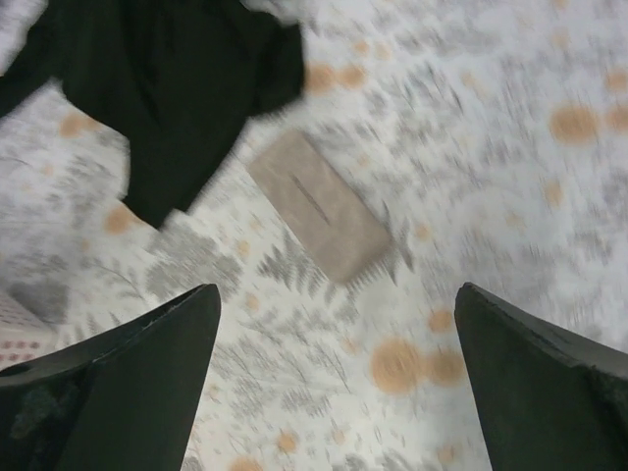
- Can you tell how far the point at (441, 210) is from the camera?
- 38.4 cm.
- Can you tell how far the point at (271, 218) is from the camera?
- 44.4 cm.
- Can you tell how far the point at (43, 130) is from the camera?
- 61.3 cm.
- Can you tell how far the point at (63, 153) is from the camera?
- 58.6 cm.
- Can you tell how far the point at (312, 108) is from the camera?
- 46.5 cm.
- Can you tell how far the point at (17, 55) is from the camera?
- 65.8 cm.
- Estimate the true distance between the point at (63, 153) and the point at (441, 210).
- 50.3 cm.
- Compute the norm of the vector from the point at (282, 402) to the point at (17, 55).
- 65.2 cm.
